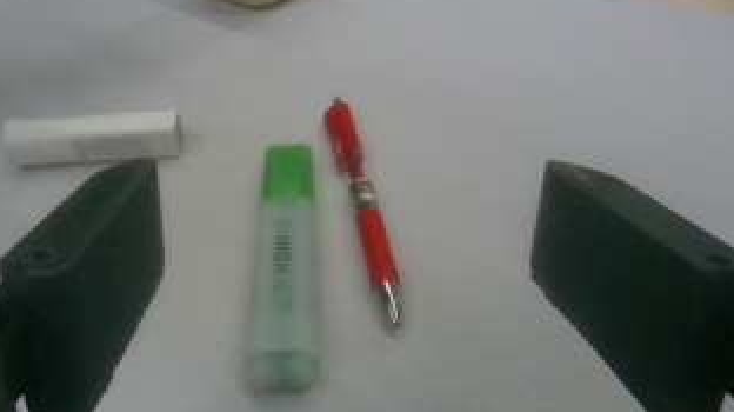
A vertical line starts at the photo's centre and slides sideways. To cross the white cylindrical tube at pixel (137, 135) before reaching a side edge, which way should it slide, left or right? left
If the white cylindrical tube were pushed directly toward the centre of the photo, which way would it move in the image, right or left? right
